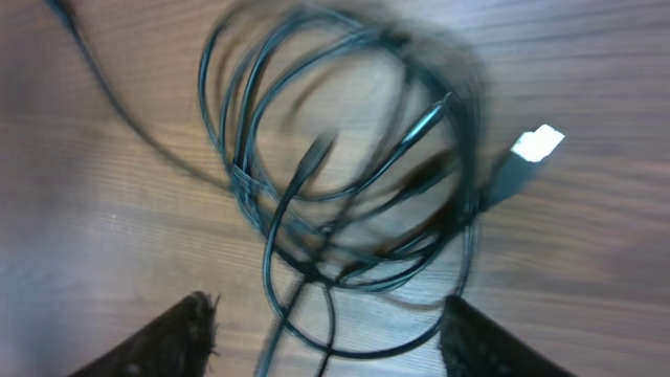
left or right for the USB plug
=> Right.
Tell me whether the jaws would still fall short of the USB plug once pushed 20 cm along their axis. (Y/N)
=> N.
Does the robot need to move its hand up or down, as its camera sees things, to point at the USB plug?
=> Up.
